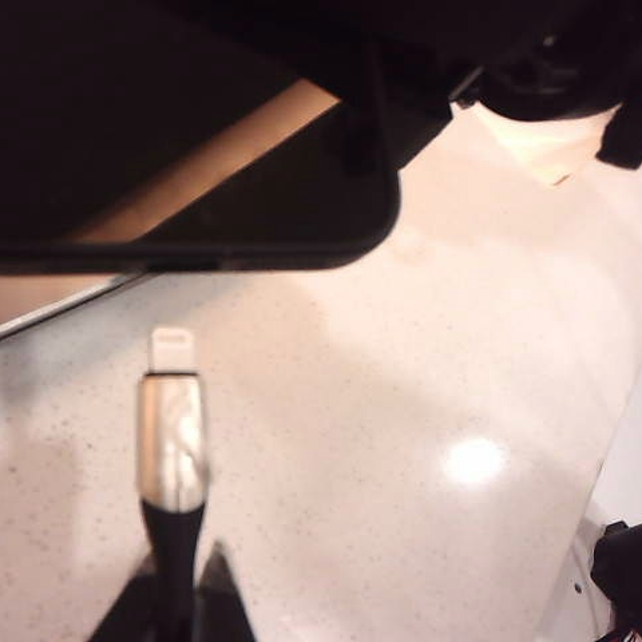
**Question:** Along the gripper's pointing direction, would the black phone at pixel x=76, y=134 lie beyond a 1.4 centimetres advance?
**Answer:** Yes.

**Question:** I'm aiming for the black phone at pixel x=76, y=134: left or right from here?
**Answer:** left

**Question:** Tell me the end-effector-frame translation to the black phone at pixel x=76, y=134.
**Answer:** Left by 1.6 centimetres; up by 5.9 centimetres; forward by 2.9 centimetres.

